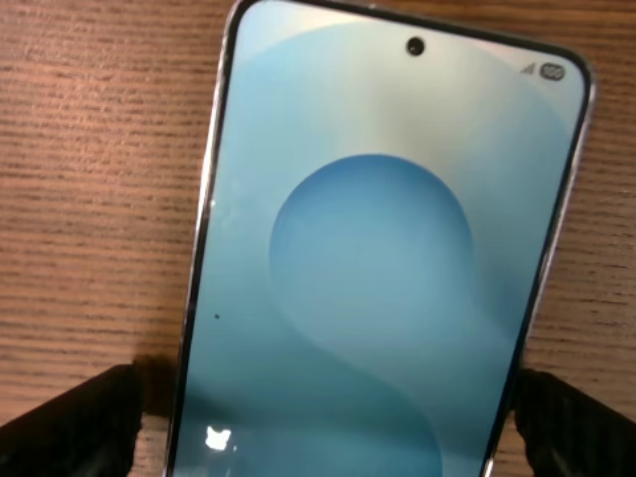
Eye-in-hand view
how much further forward from the gripper tips to the phone near (x=399, y=123)
(Unit: cm)
1.0 centimetres
How far across, left or right, is the phone near (x=399, y=123) from the jaws? (Unit: cm)
1.2 centimetres to the right
How far above or below the gripper's pointing line does the phone near (x=399, y=123) sit in the in-hand camera? (Unit: cm)
5.7 centimetres up
